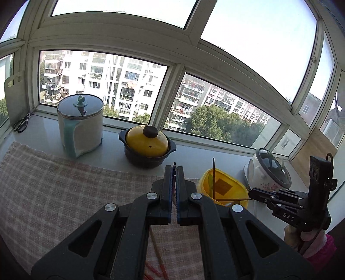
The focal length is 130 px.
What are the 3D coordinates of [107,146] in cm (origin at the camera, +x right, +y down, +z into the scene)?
(-24.4, 3.9, 44.7)

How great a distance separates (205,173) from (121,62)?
0.475 metres

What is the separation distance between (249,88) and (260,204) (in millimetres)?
537

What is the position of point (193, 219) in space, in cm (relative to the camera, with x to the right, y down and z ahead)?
(1.1, 4.6, 6.3)

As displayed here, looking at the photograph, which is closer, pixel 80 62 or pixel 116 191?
pixel 116 191

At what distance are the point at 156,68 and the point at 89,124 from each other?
1.033 feet

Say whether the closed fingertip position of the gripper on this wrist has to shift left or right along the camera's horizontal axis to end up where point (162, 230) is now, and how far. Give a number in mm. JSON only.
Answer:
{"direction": "left", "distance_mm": 29}

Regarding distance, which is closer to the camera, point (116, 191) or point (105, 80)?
point (116, 191)

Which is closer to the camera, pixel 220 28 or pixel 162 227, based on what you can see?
pixel 162 227

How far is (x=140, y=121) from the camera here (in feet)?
1.953

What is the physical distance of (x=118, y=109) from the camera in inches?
21.32

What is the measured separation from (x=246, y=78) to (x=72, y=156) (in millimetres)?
689

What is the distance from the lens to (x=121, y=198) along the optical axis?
1.039ft

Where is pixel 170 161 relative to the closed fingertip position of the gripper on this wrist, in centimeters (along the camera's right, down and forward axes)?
(-1.0, 6.6, 37.9)

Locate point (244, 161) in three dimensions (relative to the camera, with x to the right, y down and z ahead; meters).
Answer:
(0.444, 0.157, 0.726)

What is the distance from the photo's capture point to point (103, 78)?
17.47 inches

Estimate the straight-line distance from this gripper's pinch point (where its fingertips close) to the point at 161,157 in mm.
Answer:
276

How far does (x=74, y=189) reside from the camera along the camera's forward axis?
0.270 m

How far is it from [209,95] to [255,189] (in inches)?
18.20

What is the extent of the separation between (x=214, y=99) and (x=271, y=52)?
0.437 meters

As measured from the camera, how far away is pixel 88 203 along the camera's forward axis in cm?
26.2

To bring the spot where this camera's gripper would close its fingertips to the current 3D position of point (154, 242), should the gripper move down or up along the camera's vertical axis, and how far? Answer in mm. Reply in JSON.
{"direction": "down", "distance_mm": 229}

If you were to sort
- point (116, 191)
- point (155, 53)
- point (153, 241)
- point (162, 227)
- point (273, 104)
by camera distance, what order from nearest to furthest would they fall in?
1. point (153, 241)
2. point (162, 227)
3. point (116, 191)
4. point (155, 53)
5. point (273, 104)

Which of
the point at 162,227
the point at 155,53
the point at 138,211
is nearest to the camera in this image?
the point at 138,211

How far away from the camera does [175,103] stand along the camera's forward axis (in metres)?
0.564

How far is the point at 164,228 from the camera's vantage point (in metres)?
0.289

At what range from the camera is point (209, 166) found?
575 millimetres
